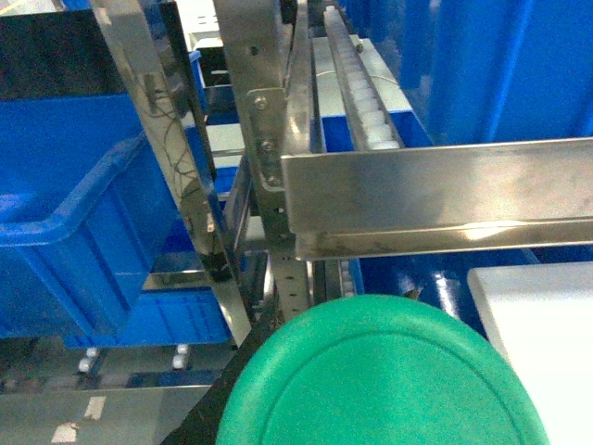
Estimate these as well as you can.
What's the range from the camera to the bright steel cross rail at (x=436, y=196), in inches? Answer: 11.1
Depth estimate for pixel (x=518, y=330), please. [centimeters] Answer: 35.5
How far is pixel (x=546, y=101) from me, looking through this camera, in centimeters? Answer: 25.5
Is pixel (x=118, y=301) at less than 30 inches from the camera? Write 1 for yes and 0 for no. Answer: 1
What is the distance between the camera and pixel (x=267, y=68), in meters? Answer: 0.343
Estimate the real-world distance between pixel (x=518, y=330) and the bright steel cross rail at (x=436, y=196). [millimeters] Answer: 178
